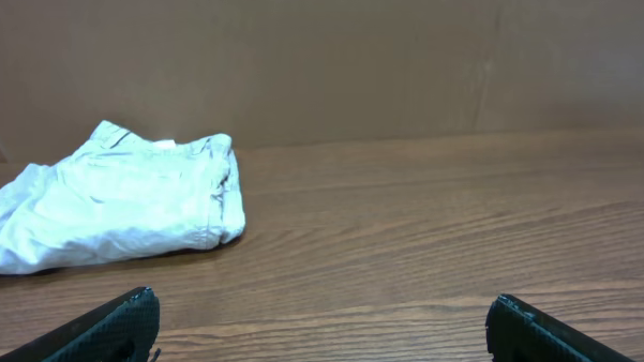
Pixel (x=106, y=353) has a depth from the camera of 0.074 m.
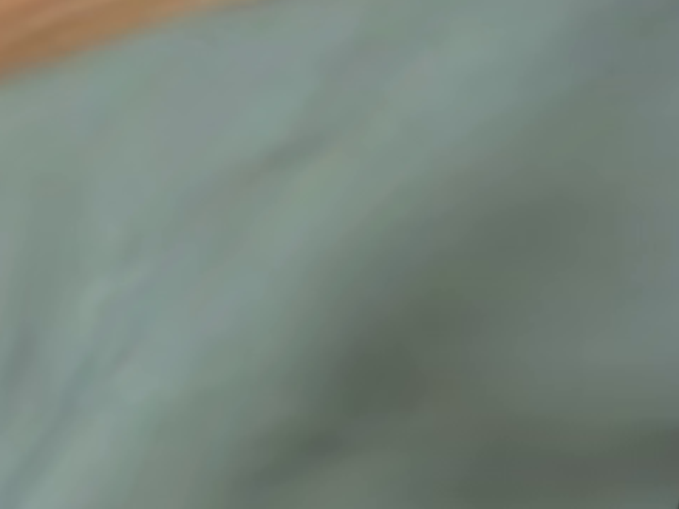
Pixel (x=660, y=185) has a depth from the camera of 0.267 m.
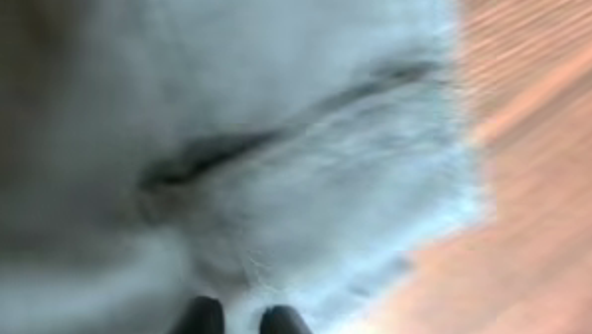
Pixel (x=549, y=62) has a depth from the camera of 0.179 m.
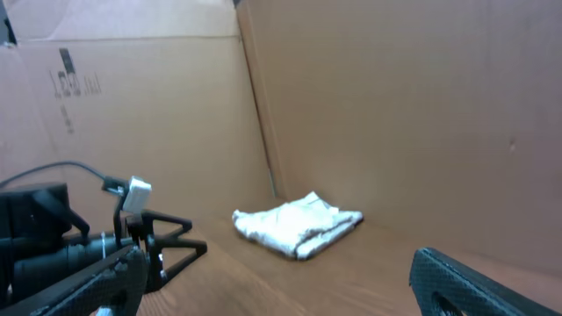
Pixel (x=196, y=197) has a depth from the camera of 1.028 m.
